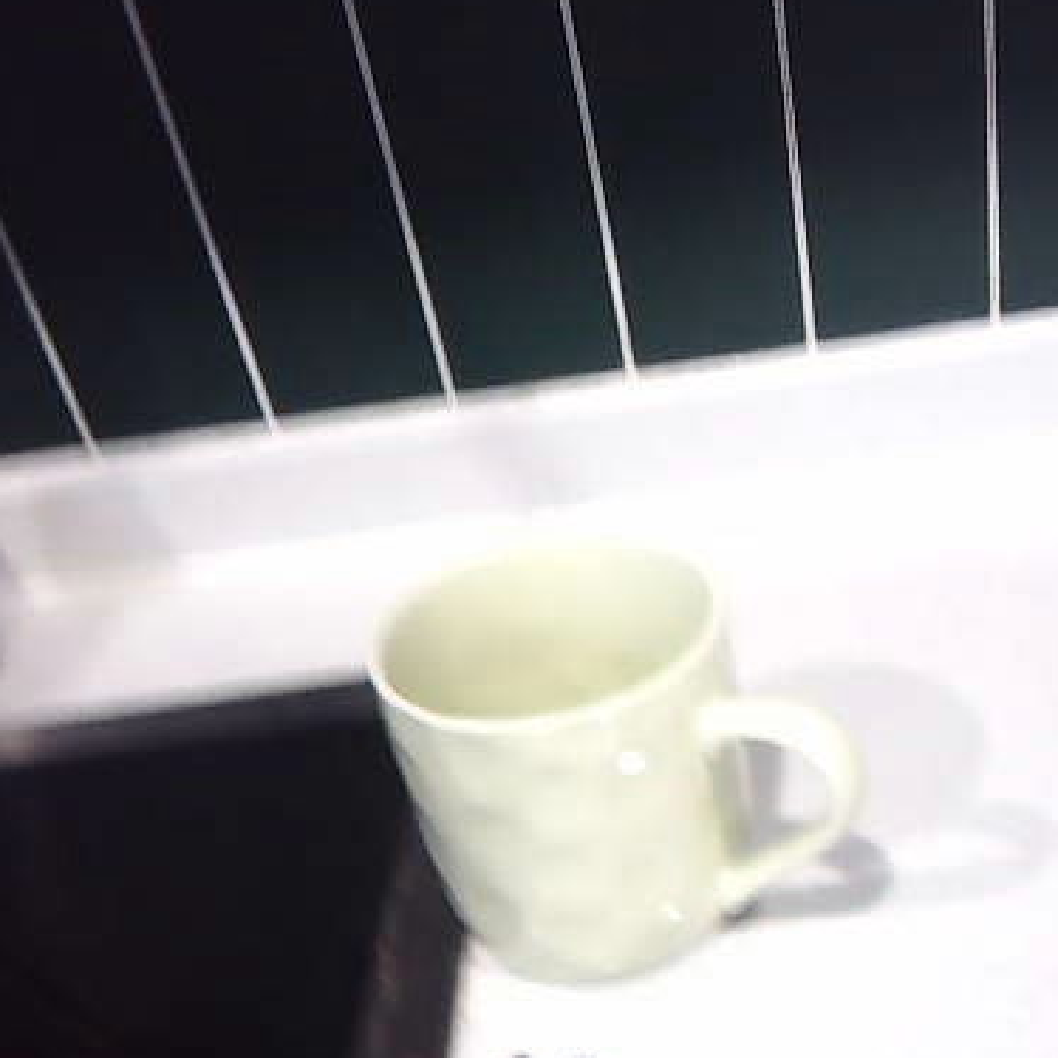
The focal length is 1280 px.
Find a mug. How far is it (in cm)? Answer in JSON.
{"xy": [570, 722], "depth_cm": 28.2}
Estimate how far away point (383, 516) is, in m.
0.559
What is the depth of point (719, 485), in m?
0.557
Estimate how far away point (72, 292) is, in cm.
51.5
